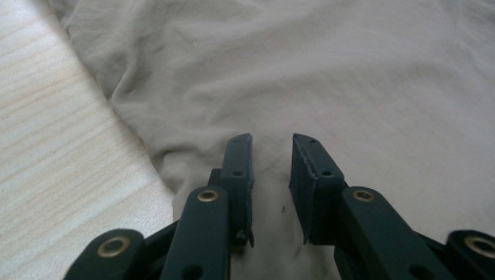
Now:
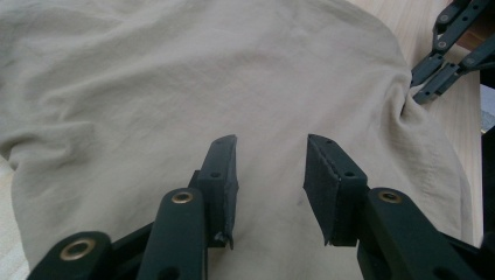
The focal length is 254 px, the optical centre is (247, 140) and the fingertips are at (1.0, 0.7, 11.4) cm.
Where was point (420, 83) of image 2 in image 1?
out of view
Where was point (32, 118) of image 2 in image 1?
[180, 118]
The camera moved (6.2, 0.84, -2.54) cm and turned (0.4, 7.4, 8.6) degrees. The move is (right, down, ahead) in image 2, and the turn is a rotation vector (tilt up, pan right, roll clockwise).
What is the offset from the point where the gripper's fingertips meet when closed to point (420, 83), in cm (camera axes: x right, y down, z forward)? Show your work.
Same point in image 1: out of view, so can't triangulate
Estimated depth ≈ 22.4 cm
Right of the camera ≈ 15.4 cm
Down from the camera ≈ -5.1 cm
From the fingertips = (right, down, depth) - fingertips = (15.4, -5.1, 22.4) - (1.0, 0.7, 11.4) = (14.4, -5.8, 11.0) cm
Would the fingertips close on that exact spot? no
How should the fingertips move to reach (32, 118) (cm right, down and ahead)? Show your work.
Same point in image 1: (180, 118)
Lens distortion: small
Without the rotation = (180, 118) rotated by (-0.4, -7.4, -8.6) degrees = (141, 132)
Shift in x = 141 - 32 = 109 px
Pixels from centre = 141 - 247 = -106 px
Depth = (focal length × move right - pixels from centre × move ahead) / shift = (254 × 6.2 - (-106) × (-2.54)) / 109 = (1574.8 - 269.24) / 109 = 1305.56 / 109 = 12.0 cm
Right of the camera = (x - centre x) × depth / focal length = (32 - 247) × 12.0 / 254 = -10.2 cm
Down from the camera = (y - centre y) × depth / focal length = (118 - 140) × 12.0 / 254 = -1.0 cm
From the fingertips = (right, down, depth) - fingertips = (-10.2, -1.0, 12.0) - (1.0, 0.7, 11.4) = (-11.2, -1.7, 0.6) cm
Would the fingertips close on that exact spot? no
